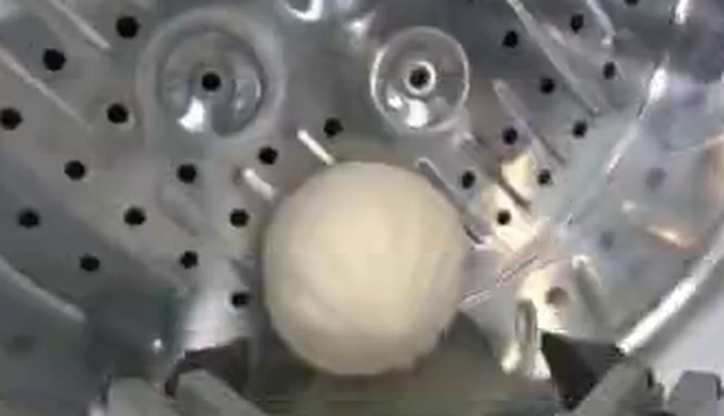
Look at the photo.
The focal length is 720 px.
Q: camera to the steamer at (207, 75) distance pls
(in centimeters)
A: Approximately 23.0 cm.
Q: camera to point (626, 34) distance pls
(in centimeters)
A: Approximately 26.7 cm.
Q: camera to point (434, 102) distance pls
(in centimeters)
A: Approximately 25.2 cm.
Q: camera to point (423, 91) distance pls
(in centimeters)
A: Approximately 25.0 cm.
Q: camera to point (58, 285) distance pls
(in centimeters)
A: Approximately 23.5 cm.
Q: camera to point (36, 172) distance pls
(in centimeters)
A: Approximately 22.3 cm.
